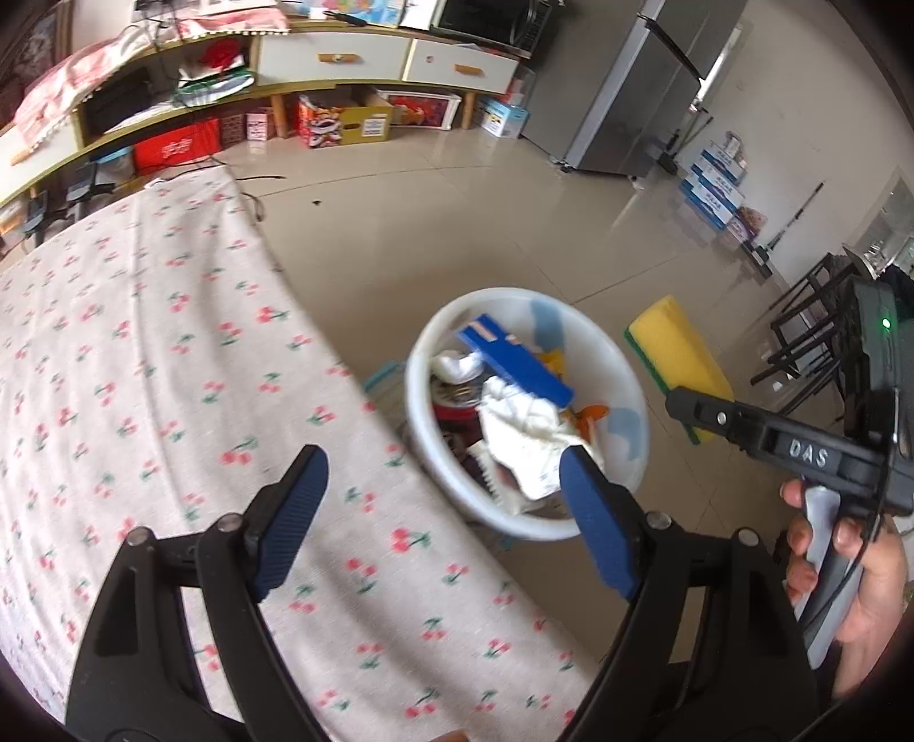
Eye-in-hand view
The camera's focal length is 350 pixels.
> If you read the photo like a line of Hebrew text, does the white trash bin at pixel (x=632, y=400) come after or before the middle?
Before.
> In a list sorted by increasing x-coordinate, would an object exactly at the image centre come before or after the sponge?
Before.
